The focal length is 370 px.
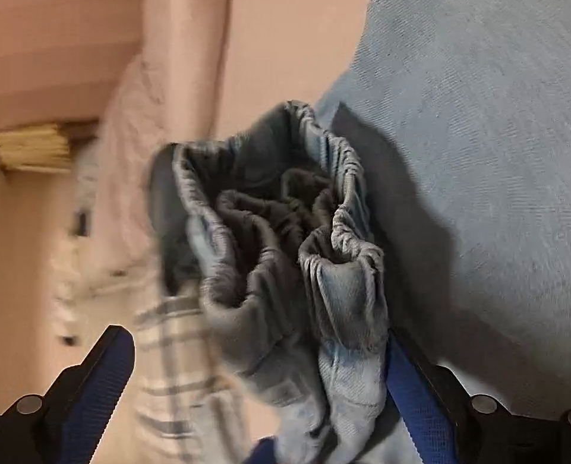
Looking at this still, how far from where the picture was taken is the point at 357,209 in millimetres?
123

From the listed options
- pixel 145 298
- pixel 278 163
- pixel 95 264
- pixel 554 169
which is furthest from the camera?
pixel 95 264

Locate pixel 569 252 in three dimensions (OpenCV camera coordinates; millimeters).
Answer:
(62, 4, 62)

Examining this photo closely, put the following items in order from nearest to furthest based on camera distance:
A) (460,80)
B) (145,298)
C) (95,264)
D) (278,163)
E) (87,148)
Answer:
1. (460,80)
2. (278,163)
3. (145,298)
4. (95,264)
5. (87,148)

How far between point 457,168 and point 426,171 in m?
0.015

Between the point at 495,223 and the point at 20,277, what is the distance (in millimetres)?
1621

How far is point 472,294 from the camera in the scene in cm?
9.5

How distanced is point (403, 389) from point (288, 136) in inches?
4.16

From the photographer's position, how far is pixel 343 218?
11.7 centimetres

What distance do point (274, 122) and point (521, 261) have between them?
0.350ft

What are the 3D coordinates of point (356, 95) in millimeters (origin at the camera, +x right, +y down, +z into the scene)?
(30, -56, 143)

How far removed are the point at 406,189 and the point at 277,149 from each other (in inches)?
2.18

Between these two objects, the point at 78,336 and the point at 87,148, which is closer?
the point at 78,336

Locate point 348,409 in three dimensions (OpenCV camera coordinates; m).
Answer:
(0.022, 0.060, 0.115)

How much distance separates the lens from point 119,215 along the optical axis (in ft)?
3.188

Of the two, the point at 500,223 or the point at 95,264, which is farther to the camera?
the point at 95,264

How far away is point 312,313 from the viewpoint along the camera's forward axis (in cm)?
11.0

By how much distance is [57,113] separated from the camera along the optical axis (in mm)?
1297

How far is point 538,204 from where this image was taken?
0.070m

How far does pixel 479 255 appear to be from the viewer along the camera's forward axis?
0.092 metres

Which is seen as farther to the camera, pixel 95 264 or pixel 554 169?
pixel 95 264

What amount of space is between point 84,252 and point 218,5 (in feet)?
3.613

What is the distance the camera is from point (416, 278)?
121mm
